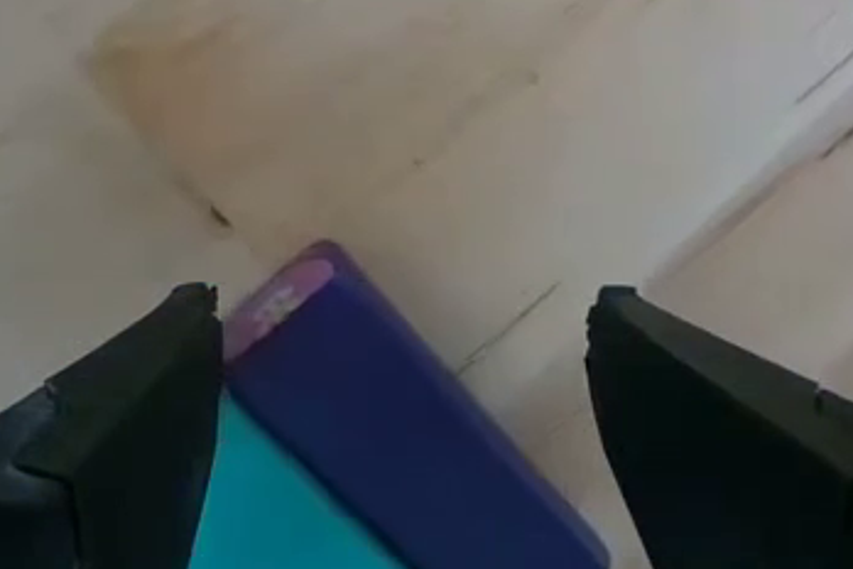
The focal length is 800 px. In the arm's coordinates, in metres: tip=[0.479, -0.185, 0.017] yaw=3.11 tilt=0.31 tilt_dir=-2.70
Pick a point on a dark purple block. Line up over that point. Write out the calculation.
Dark purple block: at (341, 383)
Spot straight below the gripper: (389, 300)
Gap right in the image ~ -0.008 m
Gap up in the image ~ -0.010 m
Image right, in the arm's axes = (cos(yaw), sin(yaw)) = (cos(3.11), sin(3.11)) = (-1.000, 0.032)
Image up, in the arm's axes = (-sin(yaw), cos(yaw)) = (-0.032, -1.000)
Move = gap right * image right + gap up * image up = -0.008 * (-1.000, 0.032) + (-0.010) * (-0.032, -1.000) = (0.008, 0.010) m
Goal = tip + move = (0.479, -0.185) + (0.008, 0.010) = (0.487, -0.175) m
Length of the move = sqrt(0.008**2 + 0.010**2) = 0.013 m
Lined up already (within 0.02 m)? 0.013 < 0.02, so yes
